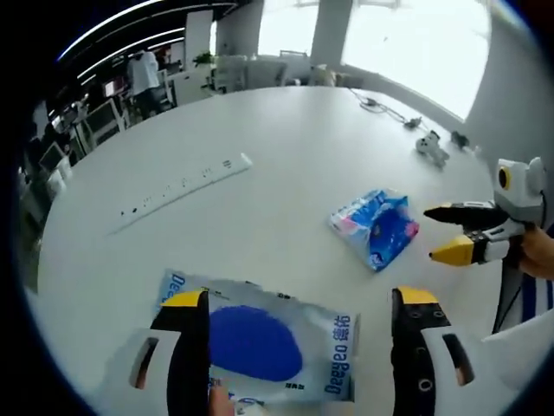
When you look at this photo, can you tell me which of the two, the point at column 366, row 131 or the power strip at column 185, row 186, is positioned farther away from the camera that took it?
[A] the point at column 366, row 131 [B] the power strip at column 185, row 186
A
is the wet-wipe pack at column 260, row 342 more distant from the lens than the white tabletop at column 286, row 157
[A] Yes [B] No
B
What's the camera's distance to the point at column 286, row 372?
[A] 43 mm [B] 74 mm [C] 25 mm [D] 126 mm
D
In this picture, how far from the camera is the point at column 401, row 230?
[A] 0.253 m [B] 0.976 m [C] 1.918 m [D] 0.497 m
A
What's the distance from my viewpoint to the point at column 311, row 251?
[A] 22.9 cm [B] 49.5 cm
A
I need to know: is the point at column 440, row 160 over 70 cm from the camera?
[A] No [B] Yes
A
